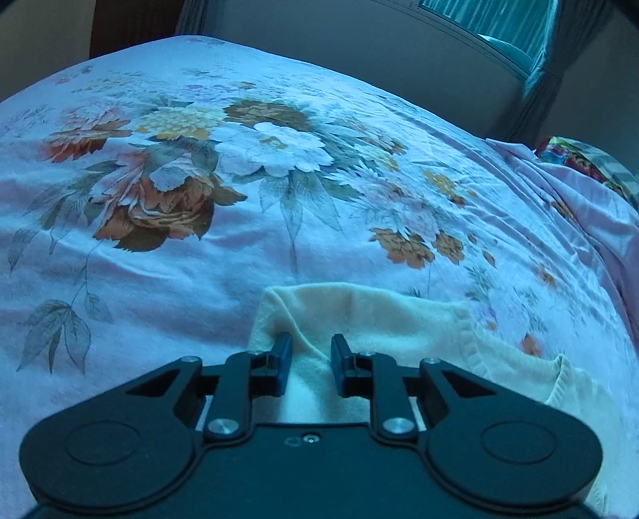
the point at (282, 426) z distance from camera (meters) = 0.061
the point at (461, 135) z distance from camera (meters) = 0.726
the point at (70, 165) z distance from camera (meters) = 0.198
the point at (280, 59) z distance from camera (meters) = 0.720
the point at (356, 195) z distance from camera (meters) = 0.279
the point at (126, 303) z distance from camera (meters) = 0.147
